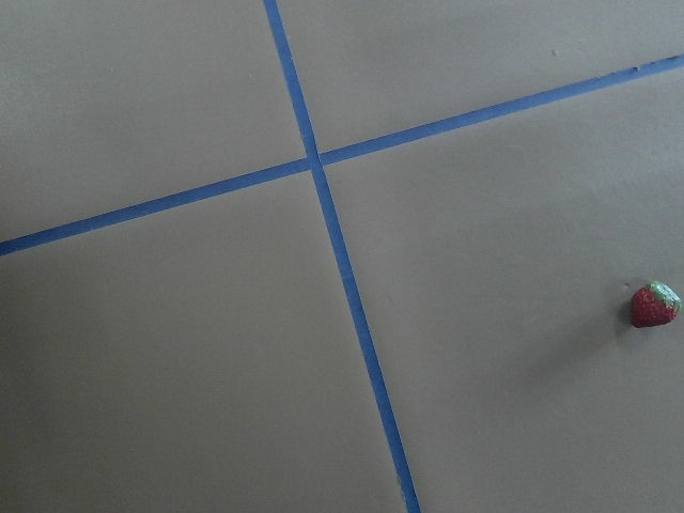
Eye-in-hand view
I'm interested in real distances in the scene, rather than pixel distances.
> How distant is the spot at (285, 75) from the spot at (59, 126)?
~0.181 m
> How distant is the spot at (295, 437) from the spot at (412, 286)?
~0.145 m
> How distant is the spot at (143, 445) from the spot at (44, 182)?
~0.216 m
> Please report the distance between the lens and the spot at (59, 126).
~0.387 m
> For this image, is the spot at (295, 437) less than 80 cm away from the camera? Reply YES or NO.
YES
